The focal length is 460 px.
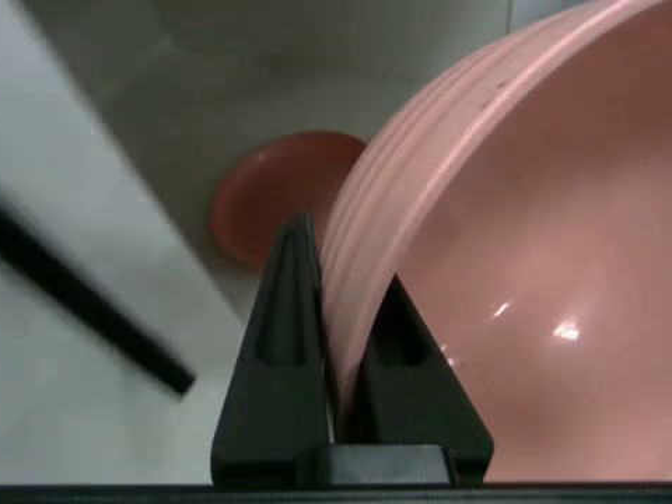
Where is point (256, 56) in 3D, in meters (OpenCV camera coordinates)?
(-0.106, -0.261, 0.601)

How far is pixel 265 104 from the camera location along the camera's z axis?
59.0 centimetres

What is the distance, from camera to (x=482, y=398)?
16.9cm

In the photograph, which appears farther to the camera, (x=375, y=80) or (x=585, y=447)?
(x=375, y=80)

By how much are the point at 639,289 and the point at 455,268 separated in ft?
0.23

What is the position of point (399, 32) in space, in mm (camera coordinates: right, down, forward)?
(65, -227, 479)

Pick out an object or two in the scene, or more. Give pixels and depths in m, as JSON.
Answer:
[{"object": "red plate", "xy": [270, 196], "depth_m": 0.446}, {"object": "pink ribbed bowl", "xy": [532, 266], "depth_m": 0.172}]

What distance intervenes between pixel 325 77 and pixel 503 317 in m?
0.47

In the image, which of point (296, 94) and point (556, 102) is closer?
point (556, 102)

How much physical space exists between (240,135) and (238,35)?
144 mm

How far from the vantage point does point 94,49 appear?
0.59 m

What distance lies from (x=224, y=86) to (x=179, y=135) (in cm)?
10.8

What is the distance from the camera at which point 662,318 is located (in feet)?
0.56

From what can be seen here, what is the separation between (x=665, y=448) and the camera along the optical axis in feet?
0.55

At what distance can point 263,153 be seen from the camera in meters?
0.45

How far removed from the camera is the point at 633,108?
0.14m

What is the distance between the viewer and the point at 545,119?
0.14 m

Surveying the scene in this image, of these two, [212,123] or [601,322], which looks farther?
[212,123]
